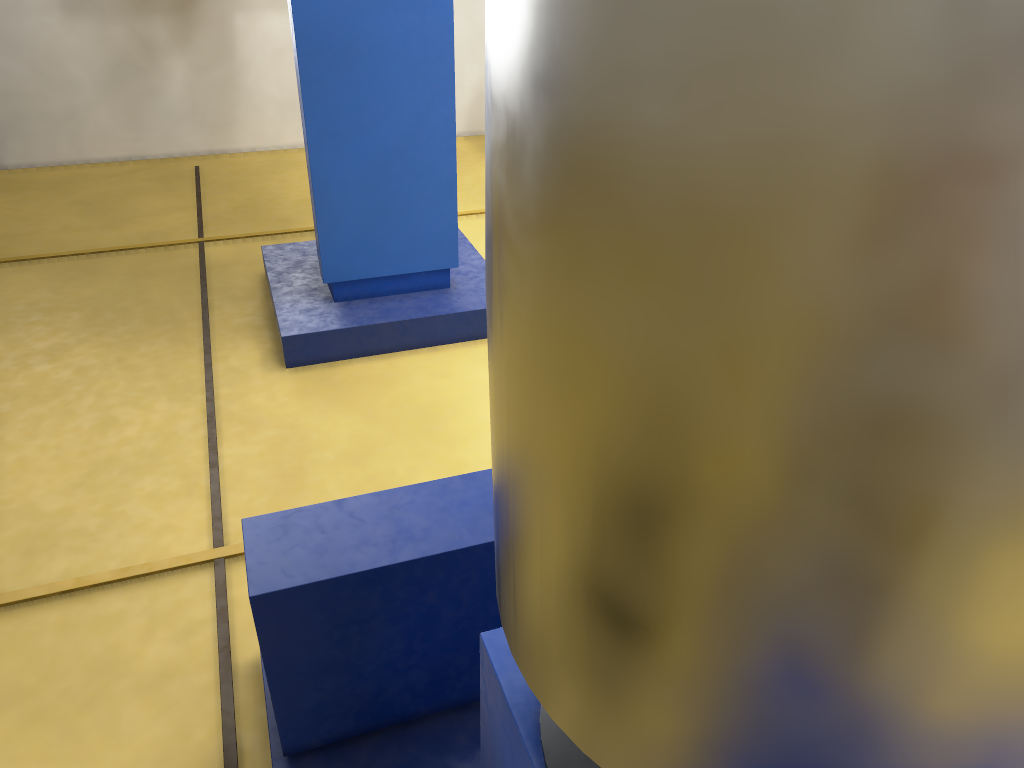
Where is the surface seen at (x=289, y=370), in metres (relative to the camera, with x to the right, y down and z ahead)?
(-0.730, -0.044, 2.615)

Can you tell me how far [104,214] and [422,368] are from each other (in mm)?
2194

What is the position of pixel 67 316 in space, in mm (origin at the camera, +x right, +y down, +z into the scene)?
(-1629, -247, 2919)

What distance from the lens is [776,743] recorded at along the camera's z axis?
483 mm

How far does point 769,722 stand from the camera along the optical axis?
47.6 centimetres

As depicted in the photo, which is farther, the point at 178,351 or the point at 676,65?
the point at 178,351

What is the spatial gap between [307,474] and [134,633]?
1.966ft

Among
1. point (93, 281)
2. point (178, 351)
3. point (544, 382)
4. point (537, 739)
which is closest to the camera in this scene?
point (544, 382)

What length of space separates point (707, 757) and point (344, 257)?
7.825ft

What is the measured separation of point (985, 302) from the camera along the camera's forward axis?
0.31 m

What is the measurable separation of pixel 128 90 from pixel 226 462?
10.518ft

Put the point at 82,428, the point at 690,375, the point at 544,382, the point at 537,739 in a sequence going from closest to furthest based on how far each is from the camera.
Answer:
the point at 690,375
the point at 544,382
the point at 537,739
the point at 82,428

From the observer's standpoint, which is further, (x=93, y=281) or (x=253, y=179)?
(x=253, y=179)

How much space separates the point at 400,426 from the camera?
235.0 centimetres

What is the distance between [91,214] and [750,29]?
4.17m

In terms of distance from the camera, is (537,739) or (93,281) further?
(93,281)

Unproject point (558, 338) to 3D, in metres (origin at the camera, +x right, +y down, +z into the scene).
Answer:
(0.026, -0.026, 0.453)

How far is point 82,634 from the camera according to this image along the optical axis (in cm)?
167.5

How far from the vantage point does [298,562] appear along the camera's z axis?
1.21 m

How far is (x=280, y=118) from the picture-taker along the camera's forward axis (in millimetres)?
4770

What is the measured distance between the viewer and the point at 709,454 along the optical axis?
40.3cm

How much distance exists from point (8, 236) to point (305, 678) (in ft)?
10.56

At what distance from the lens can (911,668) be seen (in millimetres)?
422
